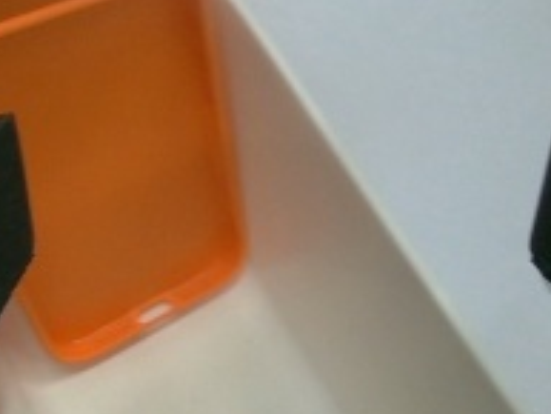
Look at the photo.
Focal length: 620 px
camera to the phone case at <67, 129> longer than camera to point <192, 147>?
No
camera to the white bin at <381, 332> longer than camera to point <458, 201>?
No
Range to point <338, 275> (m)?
About 0.171m
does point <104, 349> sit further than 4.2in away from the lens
Yes
